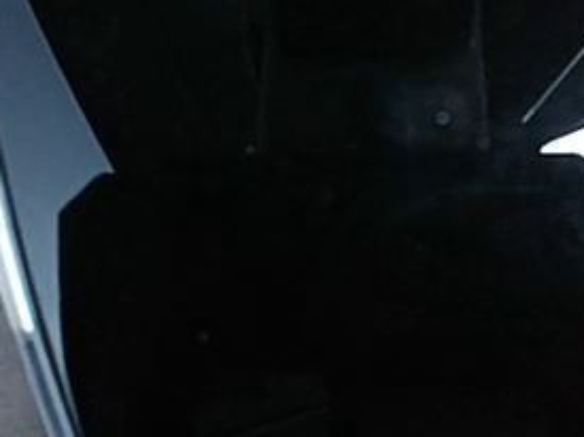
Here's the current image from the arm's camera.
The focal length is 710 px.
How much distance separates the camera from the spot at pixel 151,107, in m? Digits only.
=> 0.063
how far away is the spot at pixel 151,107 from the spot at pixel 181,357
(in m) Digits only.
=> 0.026
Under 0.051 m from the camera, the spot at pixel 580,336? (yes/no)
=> no
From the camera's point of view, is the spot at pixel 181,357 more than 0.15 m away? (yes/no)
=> no
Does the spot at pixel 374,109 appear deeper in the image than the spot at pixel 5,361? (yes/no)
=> no
